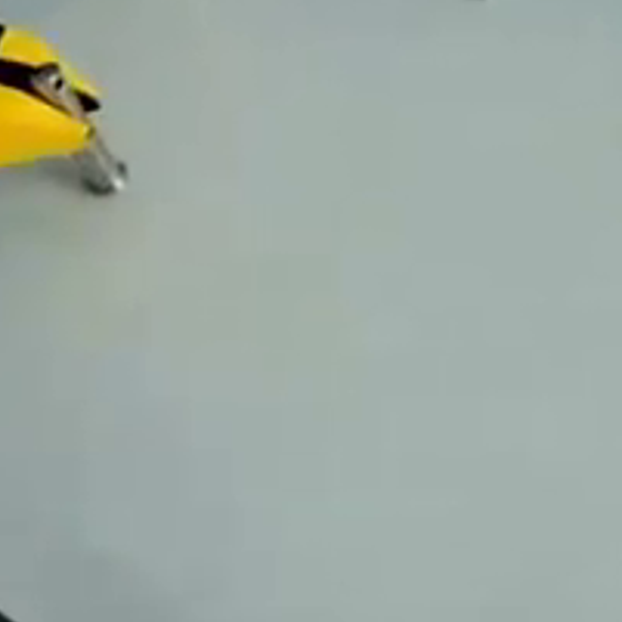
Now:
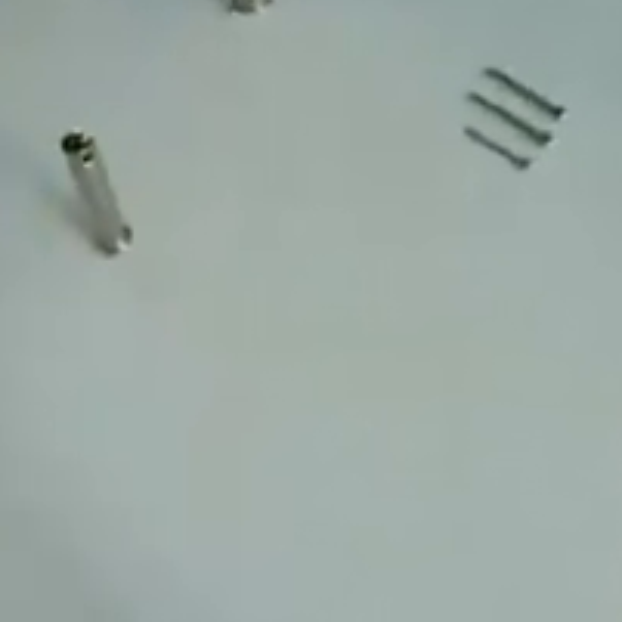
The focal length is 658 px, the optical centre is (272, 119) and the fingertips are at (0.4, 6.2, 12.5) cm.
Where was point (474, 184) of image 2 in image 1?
[433, 24]
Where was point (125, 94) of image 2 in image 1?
[82, 65]
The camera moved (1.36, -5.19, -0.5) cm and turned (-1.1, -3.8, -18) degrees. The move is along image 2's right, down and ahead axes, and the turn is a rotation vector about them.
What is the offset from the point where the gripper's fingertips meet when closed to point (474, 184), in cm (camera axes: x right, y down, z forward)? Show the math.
Same point in image 1: (433, 24)
Lens distortion: small
Without the rotation = (433, 24) rotated by (1.1, 3.8, 18) degrees = (504, 72)
Disparity in y = 72 - 184 = -112 px
Pixels from centre = 72 - 119 = -47 px
Depth = (focal length * move down - pixels from centre * move ahead) / disparity = (658 * (-5.19) - (-47) * (-0.5)) / (-112) = (-3415.02 - 23.5) / (-112) = -3438.52 / (-112) = 30.7 cm
Right of the camera ≈ 9.8 cm
Down from the camera ≈ 3.2 cm
From the fingertips = (right, down, depth) - fingertips = (9.8, 3.2, 30.7) - (0.4, 6.2, 12.5) = (9.4, -3.0, 18.2) cm
Between the fingers? no
